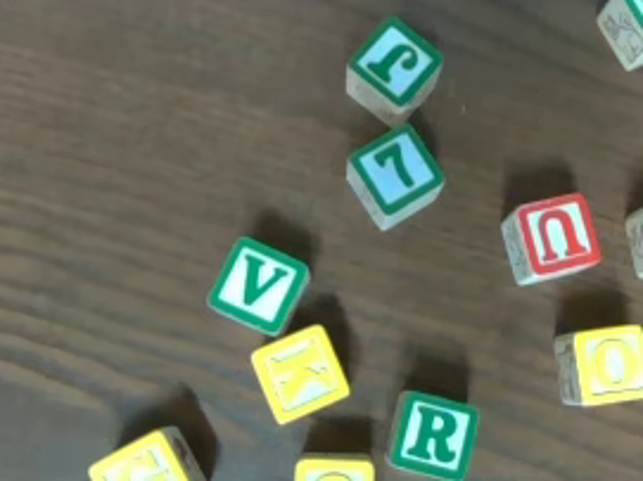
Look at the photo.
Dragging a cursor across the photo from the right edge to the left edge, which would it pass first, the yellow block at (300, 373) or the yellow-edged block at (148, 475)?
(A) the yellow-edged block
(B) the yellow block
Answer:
(B) the yellow block
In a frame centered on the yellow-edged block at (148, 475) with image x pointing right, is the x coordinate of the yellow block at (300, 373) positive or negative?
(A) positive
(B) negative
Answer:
(A) positive
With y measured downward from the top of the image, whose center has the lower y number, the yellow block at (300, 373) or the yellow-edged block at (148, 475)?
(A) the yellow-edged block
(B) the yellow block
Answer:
(B) the yellow block
